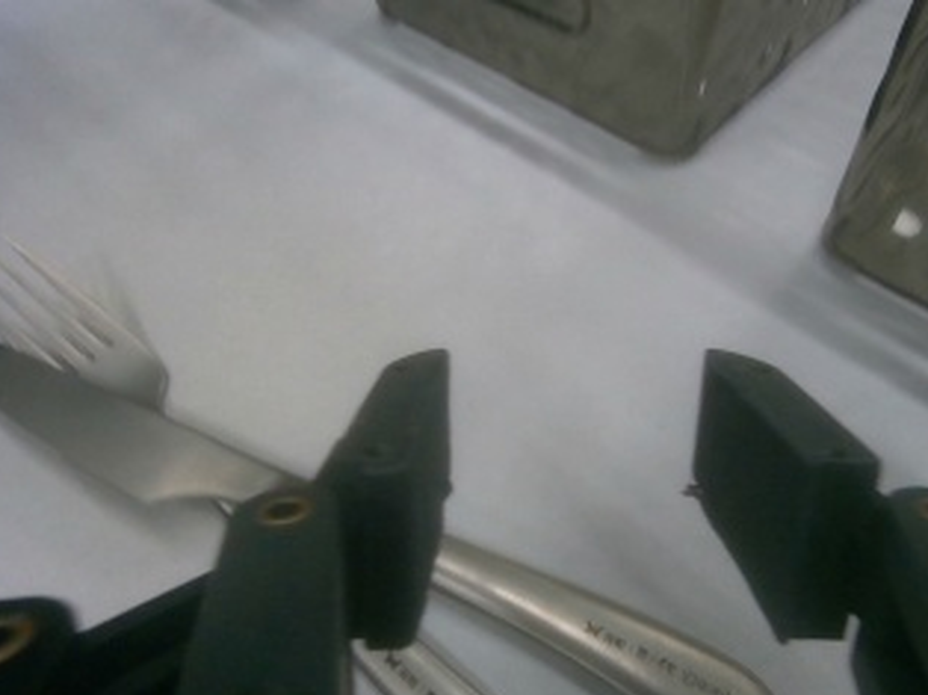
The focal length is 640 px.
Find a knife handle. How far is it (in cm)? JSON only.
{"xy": [648, 660], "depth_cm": 12.3}
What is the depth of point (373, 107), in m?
0.228
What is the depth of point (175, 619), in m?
0.062
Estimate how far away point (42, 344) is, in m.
0.189
